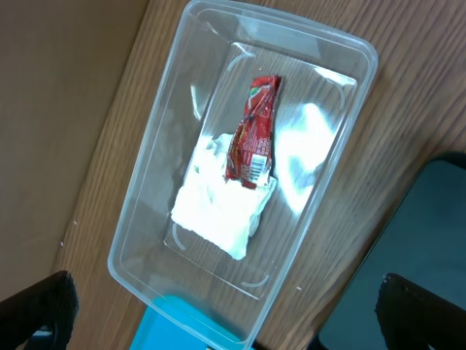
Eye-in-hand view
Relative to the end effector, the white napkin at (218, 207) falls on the left.
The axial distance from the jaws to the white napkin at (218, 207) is 27.7 centimeters.
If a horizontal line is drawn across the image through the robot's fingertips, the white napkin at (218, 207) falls above it.
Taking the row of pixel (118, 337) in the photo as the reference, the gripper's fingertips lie above it.
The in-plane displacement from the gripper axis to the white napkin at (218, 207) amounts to 1.0 centimeters to the left and 13.5 centimeters down.
